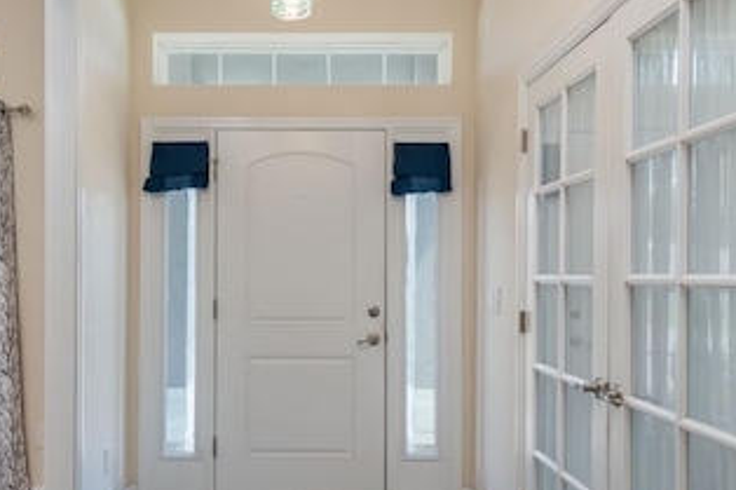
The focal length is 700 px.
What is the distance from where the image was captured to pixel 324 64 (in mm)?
3782

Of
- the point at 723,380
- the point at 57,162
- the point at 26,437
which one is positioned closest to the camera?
the point at 723,380

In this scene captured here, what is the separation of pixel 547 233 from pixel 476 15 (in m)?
1.57

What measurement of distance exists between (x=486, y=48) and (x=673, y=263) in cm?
204

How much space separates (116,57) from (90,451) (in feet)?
6.07

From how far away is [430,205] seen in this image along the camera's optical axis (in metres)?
3.77

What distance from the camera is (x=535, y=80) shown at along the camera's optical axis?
9.26 ft

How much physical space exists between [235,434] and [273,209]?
1196 mm

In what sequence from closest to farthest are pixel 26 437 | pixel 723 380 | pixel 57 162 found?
pixel 723 380 → pixel 57 162 → pixel 26 437

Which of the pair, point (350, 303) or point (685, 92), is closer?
point (685, 92)

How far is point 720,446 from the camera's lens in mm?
1631

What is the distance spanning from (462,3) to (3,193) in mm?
2593

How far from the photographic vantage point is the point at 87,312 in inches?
111

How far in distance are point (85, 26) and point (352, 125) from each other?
56.2 inches

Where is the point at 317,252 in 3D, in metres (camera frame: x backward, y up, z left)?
(-3.67, -0.04, 0.28)

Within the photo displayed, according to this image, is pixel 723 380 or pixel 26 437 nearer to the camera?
pixel 723 380

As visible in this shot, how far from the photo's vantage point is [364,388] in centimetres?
368

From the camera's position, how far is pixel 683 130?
1.78 m

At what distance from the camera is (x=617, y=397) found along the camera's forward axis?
2040 mm

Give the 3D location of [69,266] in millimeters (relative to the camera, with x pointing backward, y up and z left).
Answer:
(-2639, -83, 1179)

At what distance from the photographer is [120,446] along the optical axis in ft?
11.1

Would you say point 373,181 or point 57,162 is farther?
point 373,181

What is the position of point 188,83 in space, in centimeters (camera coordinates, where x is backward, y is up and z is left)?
(-369, 87, 97)
